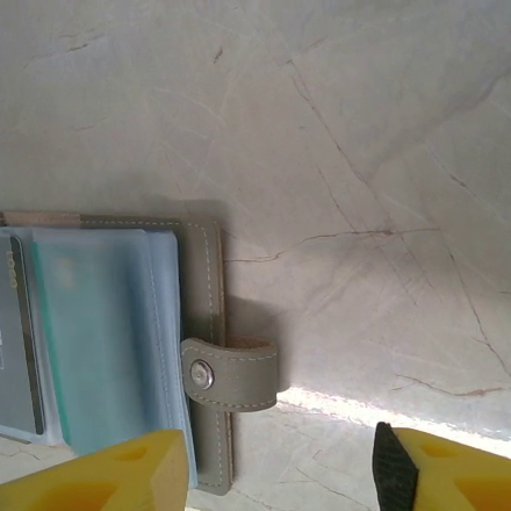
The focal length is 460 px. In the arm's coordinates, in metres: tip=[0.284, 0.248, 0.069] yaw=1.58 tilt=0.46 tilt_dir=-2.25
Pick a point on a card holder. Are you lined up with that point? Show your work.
Card holder: pixel (240, 371)
Spot straight below the gripper: (347, 359)
Error right in the picture ~ -0.031 m
Error up in the picture ~ -0.002 m
Picture right, in the arm's axes = (cos(yaw), sin(yaw)) = (cos(1.58), sin(1.58)) = (-0.009, 1.000)
Picture up, in the arm's axes = (-sin(yaw), cos(yaw)) = (-1.000, -0.009)
Move = error right * picture right + error up * picture up = -0.031 * (-0.009, 1.000) + (-0.002) * (-1.000, -0.009) = (0.002, -0.031) m
Target = tip + move = (0.284, 0.248) + (0.002, -0.031) = (0.286, 0.217) m
Length of the move = sqrt(0.002**2 + (-0.031)**2) = 0.031 m
Lined up (within 0.02 m)? 0.031 >= 0.02, so no
